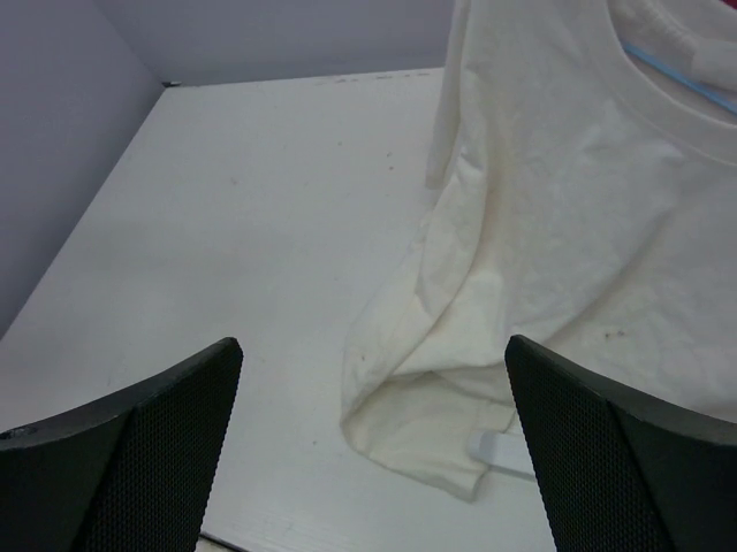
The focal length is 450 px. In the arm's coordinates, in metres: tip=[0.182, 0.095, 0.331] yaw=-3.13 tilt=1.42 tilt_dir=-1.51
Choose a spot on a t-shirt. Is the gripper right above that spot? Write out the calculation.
T-shirt: pixel (553, 207)
Where the gripper would land: (485, 472)
Gap right in the image ≈ 0.090 m
Gap up in the image ≈ 0.167 m
Image right, in the arm's axes = (cos(yaw), sin(yaw)) = (cos(-3.13), sin(-3.13)) = (-1.000, -0.012)
Image up, in the arm's axes = (-sin(yaw), cos(yaw)) = (0.012, -1.000)
Move = gap right × image right + gap up × image up = 0.090 × (-1.000, -0.012) + 0.167 × (0.012, -1.000) = (-0.088, -0.168) m
Goal = tip + move = (0.182, 0.095) + (-0.088, -0.168) = (0.094, -0.073) m
Length of the move = √((-0.088)² + (-0.168)²) = 0.190 m
Lined up (within 0.02 m)? 0.190 ≥ 0.02, so no
